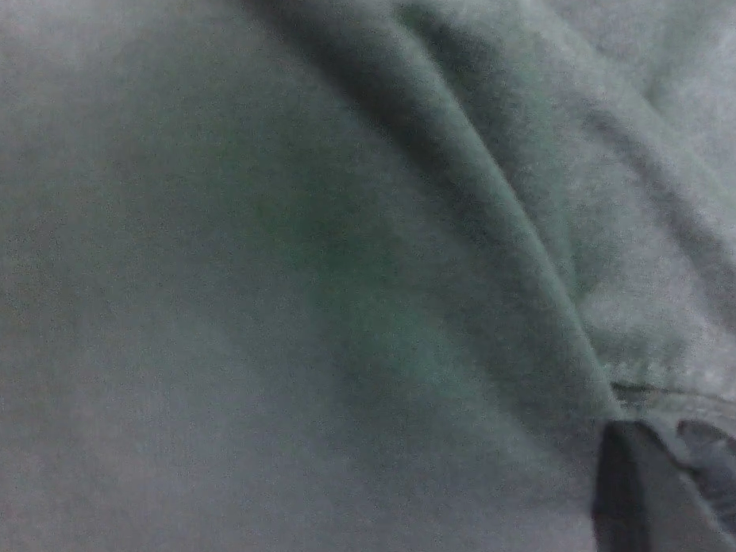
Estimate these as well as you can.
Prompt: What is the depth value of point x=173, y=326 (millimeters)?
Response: 146 millimeters

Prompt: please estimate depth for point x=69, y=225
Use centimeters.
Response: 14.7 centimeters

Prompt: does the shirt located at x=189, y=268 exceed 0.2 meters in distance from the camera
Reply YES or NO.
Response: NO

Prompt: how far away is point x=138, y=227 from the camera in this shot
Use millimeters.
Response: 147 millimeters

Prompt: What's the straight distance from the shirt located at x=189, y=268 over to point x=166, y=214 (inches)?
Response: 0.5 inches

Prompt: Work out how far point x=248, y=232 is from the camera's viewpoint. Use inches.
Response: 5.8 inches

